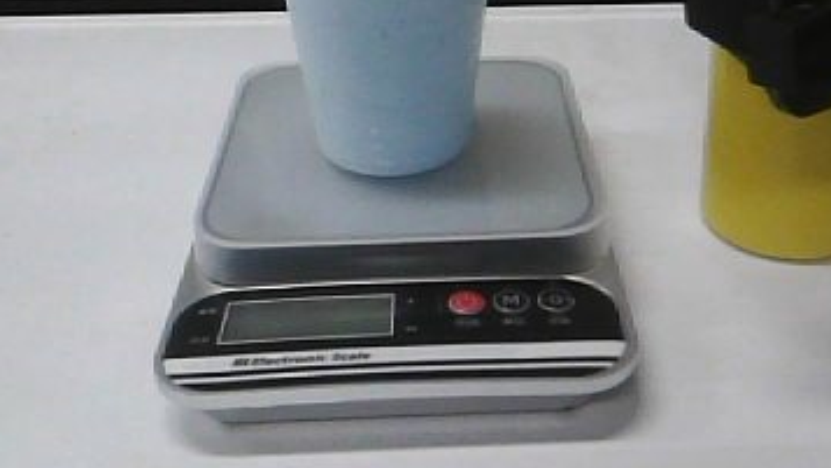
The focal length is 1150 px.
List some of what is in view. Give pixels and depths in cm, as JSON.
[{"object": "silver electronic kitchen scale", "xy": [310, 285], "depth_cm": 37.6}]
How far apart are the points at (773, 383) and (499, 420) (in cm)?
8.8
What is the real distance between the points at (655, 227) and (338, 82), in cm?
14.0
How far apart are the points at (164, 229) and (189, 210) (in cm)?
1.5
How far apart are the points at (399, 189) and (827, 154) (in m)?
0.152
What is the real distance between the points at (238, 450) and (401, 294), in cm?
7.0
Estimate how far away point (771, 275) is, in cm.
41.3
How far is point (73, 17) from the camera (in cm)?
65.2
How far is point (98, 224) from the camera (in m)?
0.453
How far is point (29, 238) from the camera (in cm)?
44.6
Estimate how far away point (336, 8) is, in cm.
37.5
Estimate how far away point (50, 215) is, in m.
0.459
